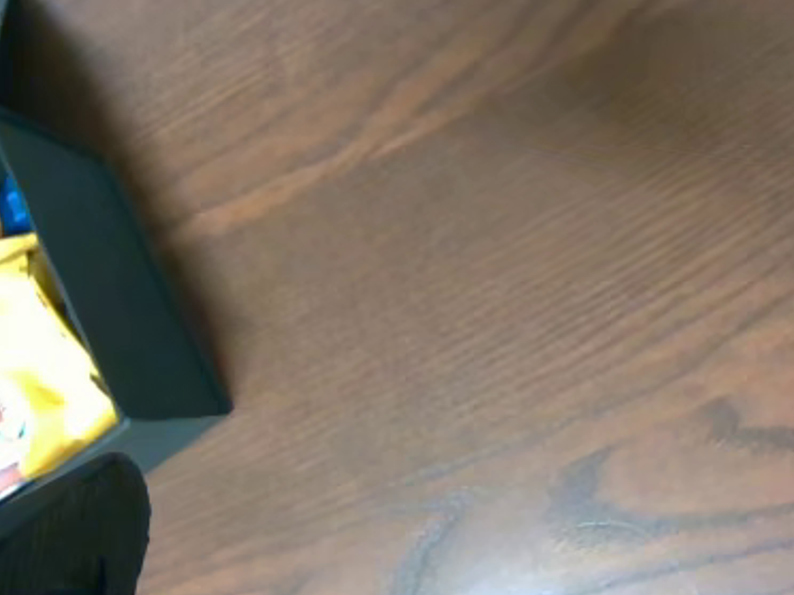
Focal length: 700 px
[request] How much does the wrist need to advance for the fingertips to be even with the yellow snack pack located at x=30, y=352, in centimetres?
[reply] 18.9 centimetres
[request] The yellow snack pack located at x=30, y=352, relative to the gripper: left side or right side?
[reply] left
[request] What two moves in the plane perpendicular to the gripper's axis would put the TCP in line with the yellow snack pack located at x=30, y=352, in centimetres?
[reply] left: 19.7 centimetres, then down: 9.8 centimetres
